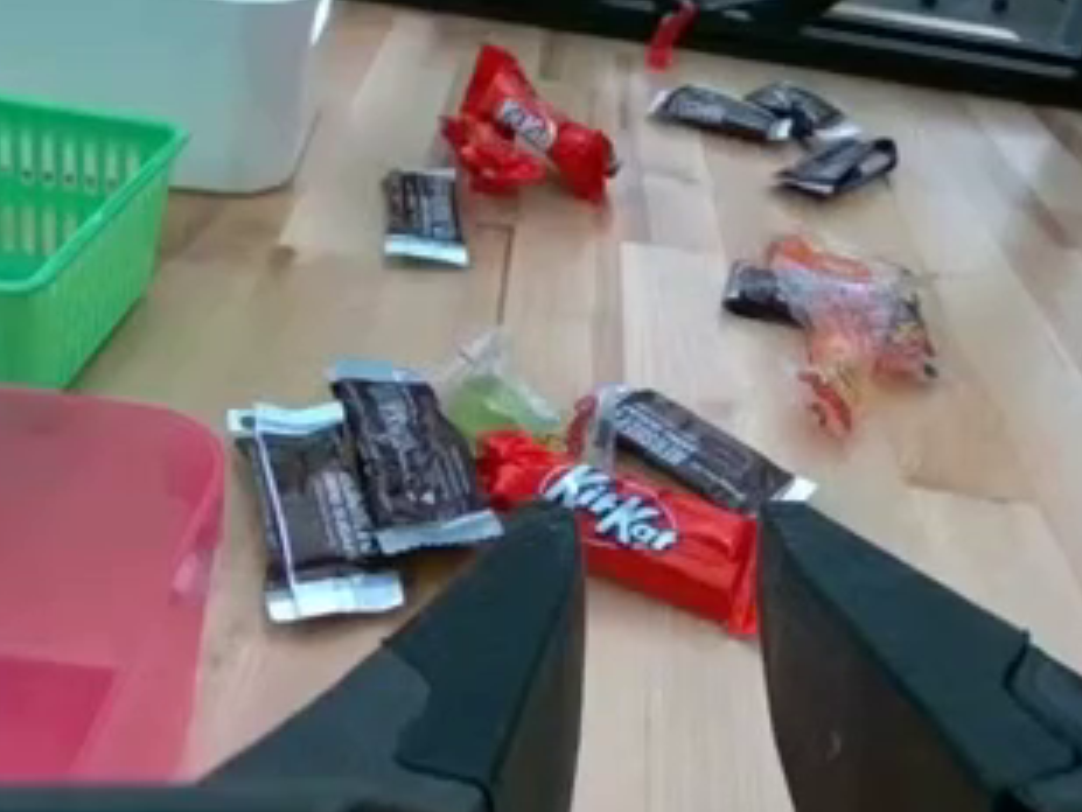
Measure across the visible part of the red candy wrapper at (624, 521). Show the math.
Real size ≈ 2.6 cm
Opposite edges: (601, 576), (640, 486)
Size in the image = sqrt((640 - 601)^2 + (576 - 486)^2) = 98 px
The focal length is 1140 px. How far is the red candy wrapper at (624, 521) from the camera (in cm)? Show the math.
Depth = focal length * real size / size in the image = 1140 * 2.6 / 98 = 30.2 cm
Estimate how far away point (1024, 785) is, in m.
0.058
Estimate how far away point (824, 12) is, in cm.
75.0
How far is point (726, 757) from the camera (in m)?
0.255
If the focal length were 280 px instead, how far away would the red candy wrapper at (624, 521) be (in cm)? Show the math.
Depth = focal length * real size / size in the image = 280 * 2.6 / 98 = 7.4 cm
